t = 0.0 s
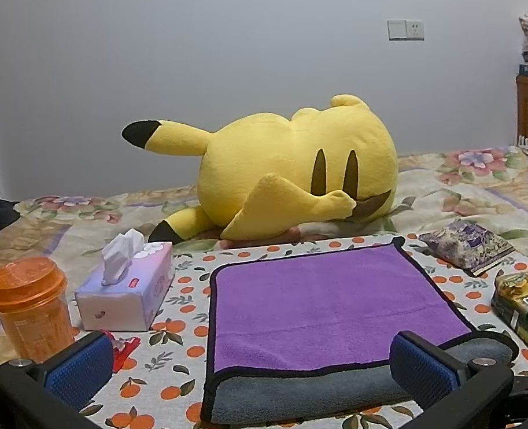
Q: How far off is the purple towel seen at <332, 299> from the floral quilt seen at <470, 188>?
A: about 61.6 centimetres
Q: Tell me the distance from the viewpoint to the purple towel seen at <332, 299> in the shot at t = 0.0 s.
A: about 53.6 centimetres
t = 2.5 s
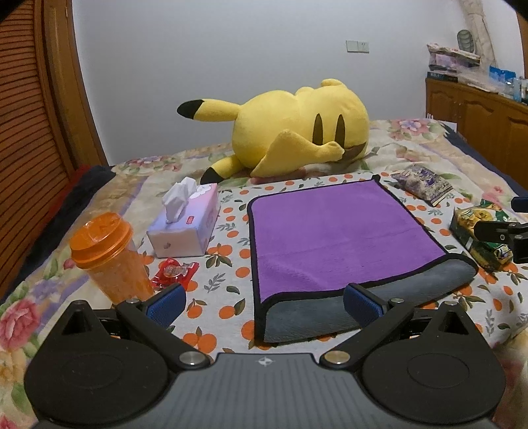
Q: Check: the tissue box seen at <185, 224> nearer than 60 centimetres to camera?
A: yes
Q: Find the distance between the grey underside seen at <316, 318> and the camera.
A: about 24.8 centimetres
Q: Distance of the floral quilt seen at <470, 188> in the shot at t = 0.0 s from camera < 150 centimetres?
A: yes
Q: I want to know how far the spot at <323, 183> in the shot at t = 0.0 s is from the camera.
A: about 78.1 centimetres
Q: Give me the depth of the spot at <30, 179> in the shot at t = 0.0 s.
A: about 185.0 centimetres
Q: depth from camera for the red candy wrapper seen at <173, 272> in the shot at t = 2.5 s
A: about 33.9 centimetres
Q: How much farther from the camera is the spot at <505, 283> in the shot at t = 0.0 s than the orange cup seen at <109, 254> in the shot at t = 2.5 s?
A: 23.0 centimetres
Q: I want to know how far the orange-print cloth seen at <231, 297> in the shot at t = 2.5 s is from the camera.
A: about 31.0 centimetres
